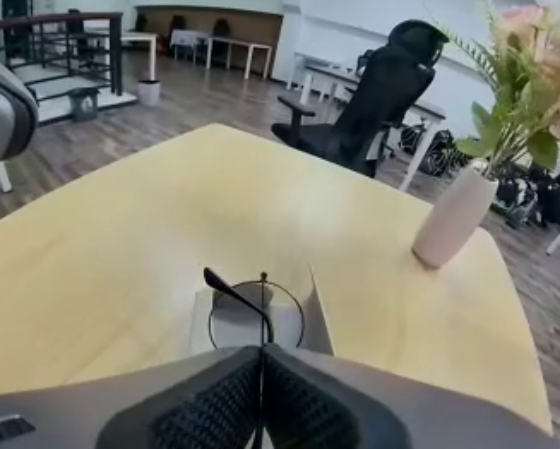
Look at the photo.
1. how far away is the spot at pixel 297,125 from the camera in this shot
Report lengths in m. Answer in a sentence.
It's 1.276 m away.
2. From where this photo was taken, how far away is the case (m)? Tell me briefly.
Looks like 0.191 m.
